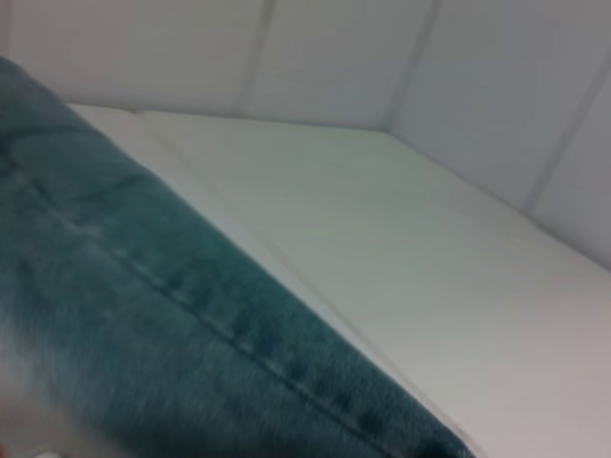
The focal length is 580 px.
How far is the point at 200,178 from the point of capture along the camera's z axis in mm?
755

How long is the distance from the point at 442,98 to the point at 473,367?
70.5 centimetres

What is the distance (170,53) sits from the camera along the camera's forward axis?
87.9cm

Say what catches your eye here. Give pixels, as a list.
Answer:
- denim (144, 315)

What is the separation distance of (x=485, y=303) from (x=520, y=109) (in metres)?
0.47

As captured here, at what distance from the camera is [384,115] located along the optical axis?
120.0 centimetres

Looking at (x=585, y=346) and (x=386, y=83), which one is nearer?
(x=585, y=346)

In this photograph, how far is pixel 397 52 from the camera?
1.11 metres

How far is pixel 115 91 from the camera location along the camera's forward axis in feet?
2.86

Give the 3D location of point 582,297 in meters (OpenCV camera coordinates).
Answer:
(0.346, 0.086, 0.746)

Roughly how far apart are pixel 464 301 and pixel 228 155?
0.41 meters

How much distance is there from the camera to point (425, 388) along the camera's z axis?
1.592ft

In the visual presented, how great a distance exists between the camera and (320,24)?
98.1 cm

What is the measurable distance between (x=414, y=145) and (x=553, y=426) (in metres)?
0.78

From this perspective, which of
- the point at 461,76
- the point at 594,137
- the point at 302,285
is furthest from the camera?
the point at 461,76

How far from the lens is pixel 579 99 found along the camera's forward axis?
911 millimetres

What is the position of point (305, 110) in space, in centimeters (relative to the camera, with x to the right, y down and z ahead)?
(-1.1, -22.5, 108.0)

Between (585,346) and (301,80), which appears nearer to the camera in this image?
(585,346)
